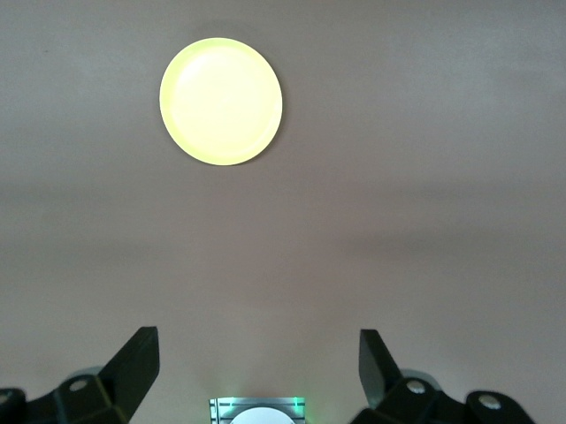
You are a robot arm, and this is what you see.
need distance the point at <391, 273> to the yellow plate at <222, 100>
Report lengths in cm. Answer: around 41.4 cm
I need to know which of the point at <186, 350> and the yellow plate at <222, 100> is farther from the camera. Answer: the point at <186, 350>
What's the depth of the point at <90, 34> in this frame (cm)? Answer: around 50.1 cm
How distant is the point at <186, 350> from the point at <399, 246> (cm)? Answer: around 44.6 cm
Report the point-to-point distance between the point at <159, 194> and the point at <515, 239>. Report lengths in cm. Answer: around 62.4 cm
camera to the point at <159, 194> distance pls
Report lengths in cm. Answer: around 57.1 cm
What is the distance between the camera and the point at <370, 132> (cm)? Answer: around 54.7 cm
